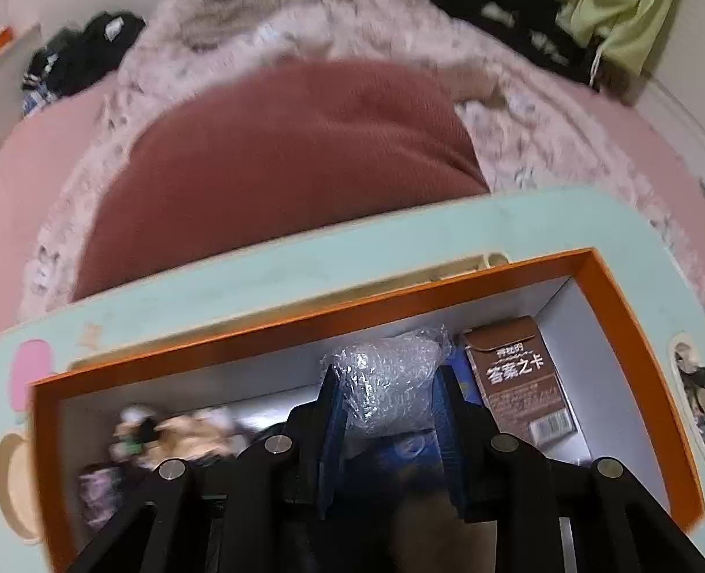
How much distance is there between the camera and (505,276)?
0.12 meters

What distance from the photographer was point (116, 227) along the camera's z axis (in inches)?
7.99

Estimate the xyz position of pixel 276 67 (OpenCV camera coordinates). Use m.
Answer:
(-0.072, -0.194, 0.268)

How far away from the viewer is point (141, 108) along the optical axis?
0.51m

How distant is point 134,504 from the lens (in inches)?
2.12

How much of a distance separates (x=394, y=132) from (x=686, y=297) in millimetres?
254

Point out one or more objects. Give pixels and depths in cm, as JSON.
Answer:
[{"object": "brown card box", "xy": [521, 379], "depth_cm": 13.9}, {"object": "red cushion", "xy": [296, 160], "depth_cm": 20.5}, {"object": "orange box", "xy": [333, 319], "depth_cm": 11.3}]

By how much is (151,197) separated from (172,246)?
1.72 inches

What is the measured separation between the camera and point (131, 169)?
8.92 inches

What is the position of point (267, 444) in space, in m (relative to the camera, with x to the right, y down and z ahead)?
(-0.021, 0.038, 0.078)

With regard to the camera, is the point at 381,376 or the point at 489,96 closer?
the point at 381,376

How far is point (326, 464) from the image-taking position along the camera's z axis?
2.98 inches

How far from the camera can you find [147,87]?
0.55m

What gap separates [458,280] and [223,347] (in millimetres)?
80

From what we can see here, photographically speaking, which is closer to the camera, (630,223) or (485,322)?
(485,322)

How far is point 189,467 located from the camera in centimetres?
6.8

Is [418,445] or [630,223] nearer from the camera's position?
[418,445]

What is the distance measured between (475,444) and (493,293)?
0.218ft
